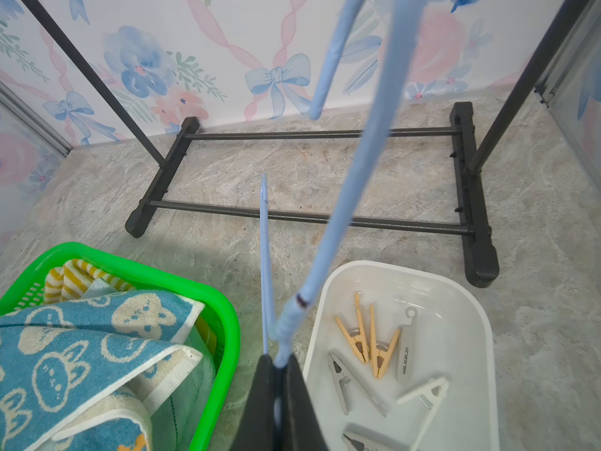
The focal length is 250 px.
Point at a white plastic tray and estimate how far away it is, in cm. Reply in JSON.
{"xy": [454, 340], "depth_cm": 27.4}
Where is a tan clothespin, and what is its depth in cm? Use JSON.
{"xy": [357, 340], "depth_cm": 30.9}
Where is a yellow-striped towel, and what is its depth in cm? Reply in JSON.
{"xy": [68, 279], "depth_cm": 36.8}
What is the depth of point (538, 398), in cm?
25.8
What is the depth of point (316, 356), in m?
0.278
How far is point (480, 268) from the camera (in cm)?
30.9
